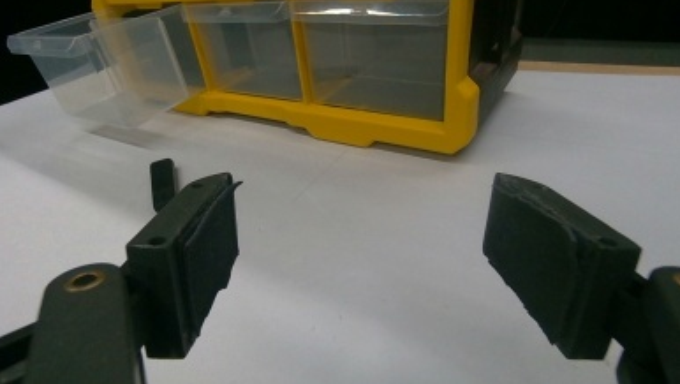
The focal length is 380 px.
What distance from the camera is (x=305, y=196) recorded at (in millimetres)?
255

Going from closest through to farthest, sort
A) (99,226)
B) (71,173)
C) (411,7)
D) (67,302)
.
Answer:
(67,302), (411,7), (99,226), (71,173)

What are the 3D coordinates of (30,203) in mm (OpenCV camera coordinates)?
(-236, 9, 284)

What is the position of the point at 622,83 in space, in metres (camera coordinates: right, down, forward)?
(0.251, -0.096, 0.343)

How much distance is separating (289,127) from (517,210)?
0.28 m

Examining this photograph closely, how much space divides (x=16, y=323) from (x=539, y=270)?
23.9 cm

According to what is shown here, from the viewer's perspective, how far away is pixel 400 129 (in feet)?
0.89

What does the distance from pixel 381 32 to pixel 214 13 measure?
147 millimetres

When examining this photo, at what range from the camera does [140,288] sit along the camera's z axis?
6.9cm

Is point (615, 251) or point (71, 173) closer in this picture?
point (615, 251)

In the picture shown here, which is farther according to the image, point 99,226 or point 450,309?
point 99,226

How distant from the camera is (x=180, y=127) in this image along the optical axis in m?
0.37

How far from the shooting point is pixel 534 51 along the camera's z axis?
52.52 inches

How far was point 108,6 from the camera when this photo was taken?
0.38m

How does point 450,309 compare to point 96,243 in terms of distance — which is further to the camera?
point 96,243

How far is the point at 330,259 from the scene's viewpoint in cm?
20.5

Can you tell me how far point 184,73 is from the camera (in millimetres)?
353

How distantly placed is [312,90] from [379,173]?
3.82 inches

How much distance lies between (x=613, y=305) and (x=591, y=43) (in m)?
1.51

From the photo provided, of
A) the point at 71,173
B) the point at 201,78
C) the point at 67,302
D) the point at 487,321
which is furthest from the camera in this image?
the point at 201,78

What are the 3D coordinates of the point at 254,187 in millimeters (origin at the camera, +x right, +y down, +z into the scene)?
(-61, -3, 271)

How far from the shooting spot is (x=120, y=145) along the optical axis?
356mm

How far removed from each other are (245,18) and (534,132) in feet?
0.78
